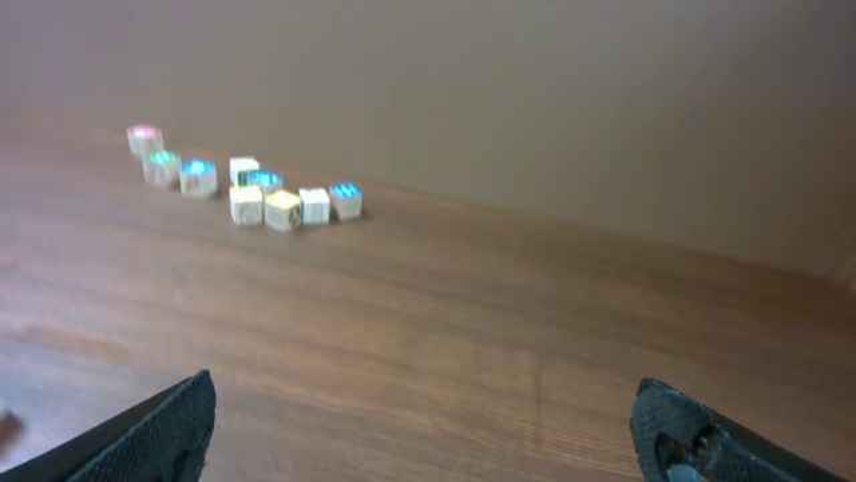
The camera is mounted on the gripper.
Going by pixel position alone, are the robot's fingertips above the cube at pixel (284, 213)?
No.
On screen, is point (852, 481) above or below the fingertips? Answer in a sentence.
Point (852, 481) appears below the fingertips in the photo.
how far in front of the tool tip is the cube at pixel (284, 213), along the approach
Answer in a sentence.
For the fingertips to be even with the cube at pixel (284, 213), the arm must advance 36.3cm.
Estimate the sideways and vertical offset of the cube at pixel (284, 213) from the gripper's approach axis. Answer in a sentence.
To line the gripper up with the cube at pixel (284, 213) in its own frame, it should move 15.3cm to the left and 9.7cm down.
